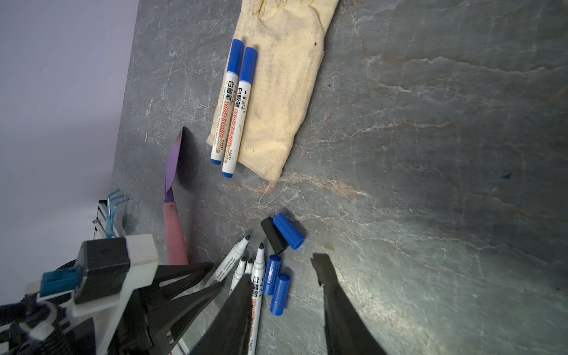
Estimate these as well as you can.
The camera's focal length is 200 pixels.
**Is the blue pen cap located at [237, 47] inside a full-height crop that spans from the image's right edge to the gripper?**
no

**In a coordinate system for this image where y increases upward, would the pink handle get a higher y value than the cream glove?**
no

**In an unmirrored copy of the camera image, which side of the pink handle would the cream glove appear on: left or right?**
right

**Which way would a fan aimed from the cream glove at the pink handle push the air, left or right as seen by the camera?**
left

